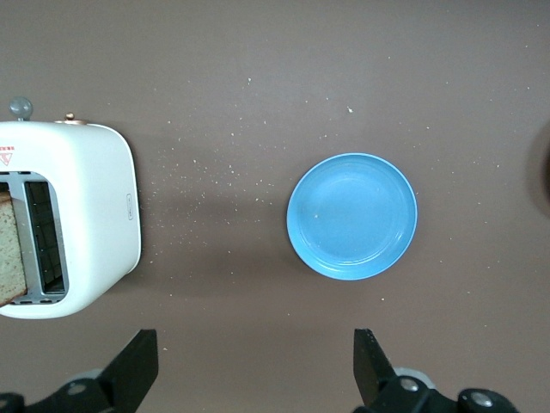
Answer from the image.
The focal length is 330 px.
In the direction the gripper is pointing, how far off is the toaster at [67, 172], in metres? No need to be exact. 0.19 m.
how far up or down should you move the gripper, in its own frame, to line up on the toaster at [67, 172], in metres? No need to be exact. 0.09 m up.
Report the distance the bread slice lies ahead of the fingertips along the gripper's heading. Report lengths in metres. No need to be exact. 0.19 m.
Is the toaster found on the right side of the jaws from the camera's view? No.
